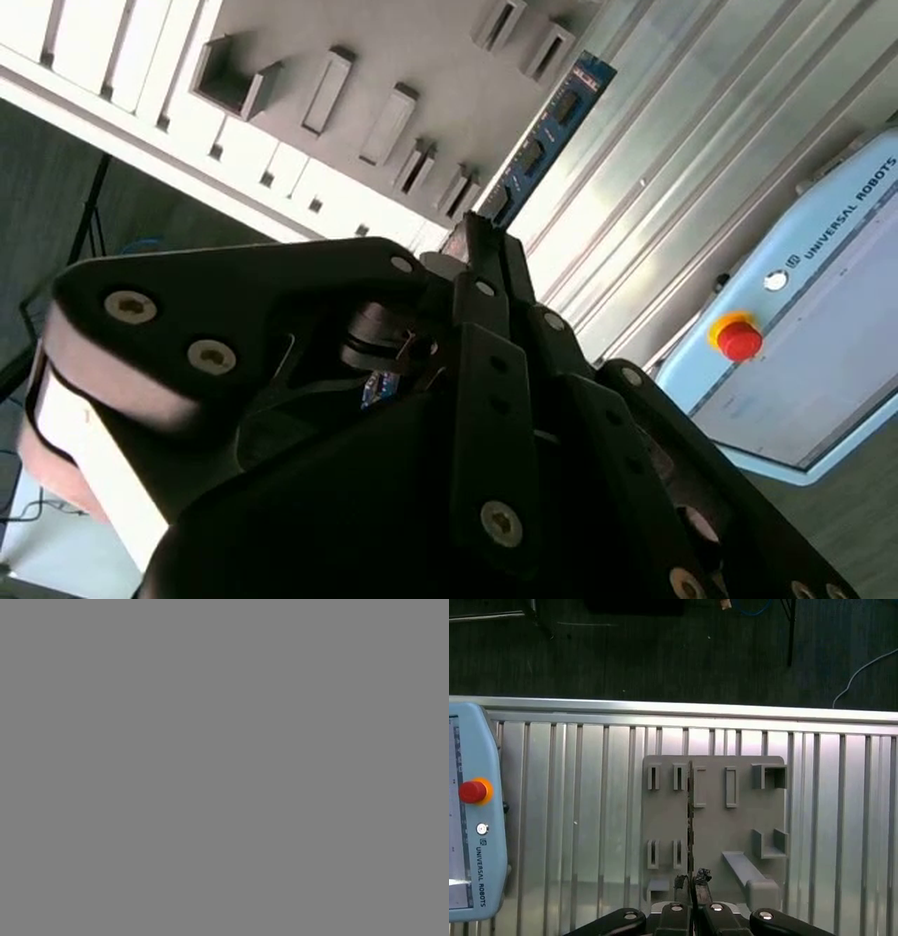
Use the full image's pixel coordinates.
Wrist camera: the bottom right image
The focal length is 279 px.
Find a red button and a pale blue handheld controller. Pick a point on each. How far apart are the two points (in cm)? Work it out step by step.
Red button: pixel (471, 791), depth ≈ 34.7 cm
Pale blue handheld controller: pixel (474, 845), depth ≈ 36.6 cm
Offset in the image plane ≈ 7.4 cm
Depth offset = 36.6 − 34.7 = 1.9 cm
Distance = √(offset in the image plane² + depth offset²) = √(7.4² + 1.9²) = 7.6 cm
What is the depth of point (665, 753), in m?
0.414
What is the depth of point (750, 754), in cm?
41.6
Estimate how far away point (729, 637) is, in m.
1.239
